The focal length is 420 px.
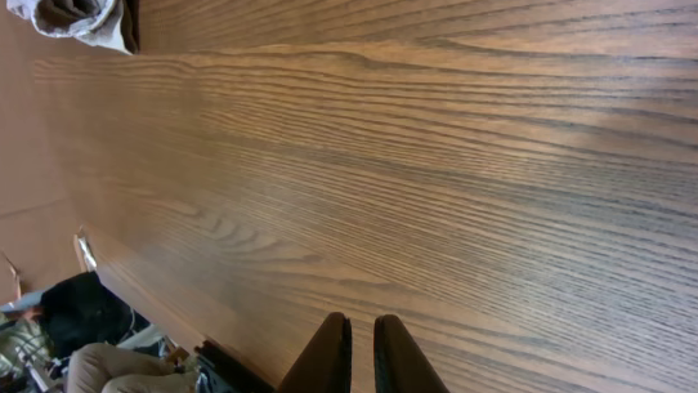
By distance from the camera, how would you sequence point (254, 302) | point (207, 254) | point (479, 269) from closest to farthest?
point (479, 269), point (254, 302), point (207, 254)

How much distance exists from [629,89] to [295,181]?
0.231 metres

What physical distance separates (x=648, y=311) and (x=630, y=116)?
9.4cm

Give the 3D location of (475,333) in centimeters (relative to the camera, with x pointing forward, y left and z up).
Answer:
(26.6, -8.1, -8.7)

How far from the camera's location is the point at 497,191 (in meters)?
0.224

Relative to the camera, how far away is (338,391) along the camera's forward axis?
0.252 ft

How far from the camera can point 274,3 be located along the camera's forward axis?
28.4 centimetres

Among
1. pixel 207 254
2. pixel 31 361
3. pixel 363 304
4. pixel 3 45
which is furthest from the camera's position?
pixel 31 361

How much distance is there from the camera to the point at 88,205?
28.56 inches

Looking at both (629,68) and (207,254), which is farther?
(207,254)

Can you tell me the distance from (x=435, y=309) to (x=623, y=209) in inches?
5.38

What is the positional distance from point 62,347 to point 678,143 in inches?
150.78

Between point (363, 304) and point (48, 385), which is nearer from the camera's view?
point (363, 304)

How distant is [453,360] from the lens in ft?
0.942

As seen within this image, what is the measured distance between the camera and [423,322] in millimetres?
294

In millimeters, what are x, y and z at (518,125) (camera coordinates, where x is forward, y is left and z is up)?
(205, -85, 35)

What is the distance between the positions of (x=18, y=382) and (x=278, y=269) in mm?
3250

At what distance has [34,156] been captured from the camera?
74.3 centimetres

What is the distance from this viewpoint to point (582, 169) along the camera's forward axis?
0.630 feet

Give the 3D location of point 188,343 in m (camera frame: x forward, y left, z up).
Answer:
(0.624, 0.235, -0.215)

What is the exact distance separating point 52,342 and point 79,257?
9.869ft

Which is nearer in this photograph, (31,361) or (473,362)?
(473,362)

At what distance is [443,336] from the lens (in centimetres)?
28.6
